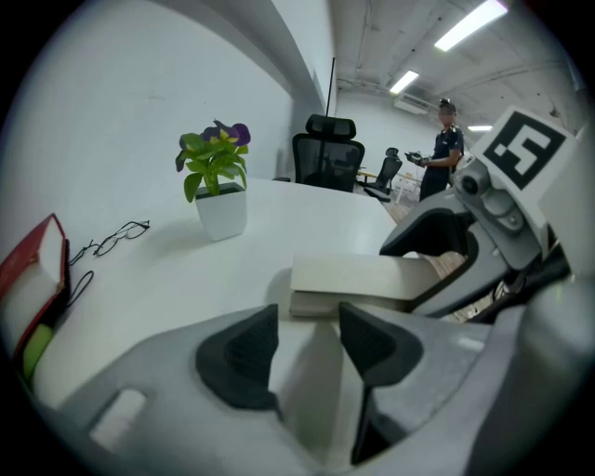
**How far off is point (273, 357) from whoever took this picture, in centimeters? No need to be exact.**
8 cm

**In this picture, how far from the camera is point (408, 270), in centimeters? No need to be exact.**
12 cm

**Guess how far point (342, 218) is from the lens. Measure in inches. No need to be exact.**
11 in

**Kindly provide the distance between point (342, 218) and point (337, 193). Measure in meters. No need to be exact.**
0.18 m

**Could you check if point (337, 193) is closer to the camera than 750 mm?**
yes

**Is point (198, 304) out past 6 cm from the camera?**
yes

